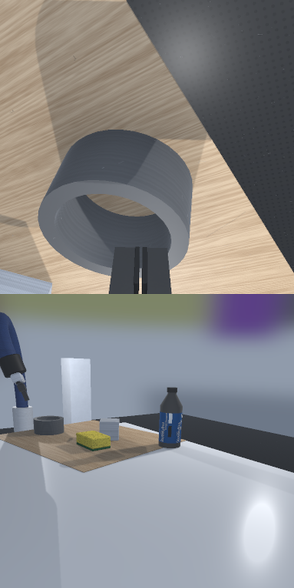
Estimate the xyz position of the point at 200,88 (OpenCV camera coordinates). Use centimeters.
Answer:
(18.3, -20.1, 119.4)

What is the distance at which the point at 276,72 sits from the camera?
3.671ft

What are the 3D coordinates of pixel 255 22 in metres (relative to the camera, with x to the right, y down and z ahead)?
(0.320, -0.369, 1.031)

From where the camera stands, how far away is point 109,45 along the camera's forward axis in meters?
0.194

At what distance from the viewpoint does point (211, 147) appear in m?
0.227

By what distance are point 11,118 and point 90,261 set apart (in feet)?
0.371

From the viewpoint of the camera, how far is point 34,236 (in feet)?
1.060

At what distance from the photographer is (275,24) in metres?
1.027

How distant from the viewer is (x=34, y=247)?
13.16 inches

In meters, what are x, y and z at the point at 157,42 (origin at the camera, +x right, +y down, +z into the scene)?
(0.035, -0.335, 1.113)

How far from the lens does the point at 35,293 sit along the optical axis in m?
0.361

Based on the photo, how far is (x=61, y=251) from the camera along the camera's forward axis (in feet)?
0.799

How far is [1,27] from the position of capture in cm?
19.6
